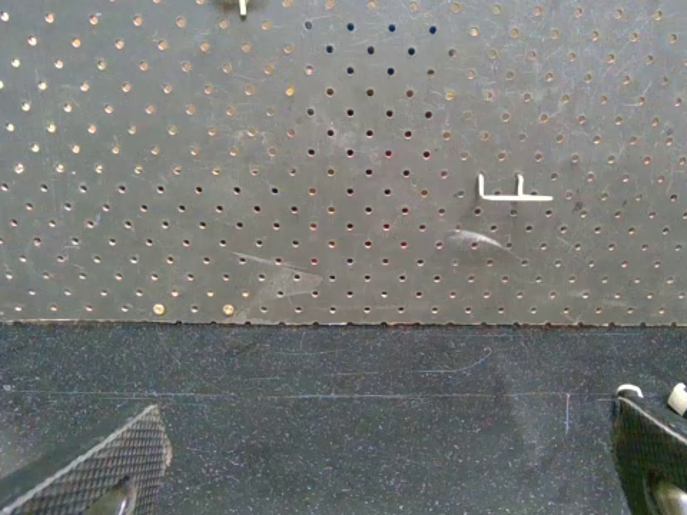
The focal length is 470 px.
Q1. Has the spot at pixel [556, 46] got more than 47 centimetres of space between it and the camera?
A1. Nope

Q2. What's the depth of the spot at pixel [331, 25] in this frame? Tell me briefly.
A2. Estimated at 28.7 centimetres.

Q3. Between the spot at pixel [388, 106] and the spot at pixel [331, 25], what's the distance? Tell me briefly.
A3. Approximately 6.0 centimetres.

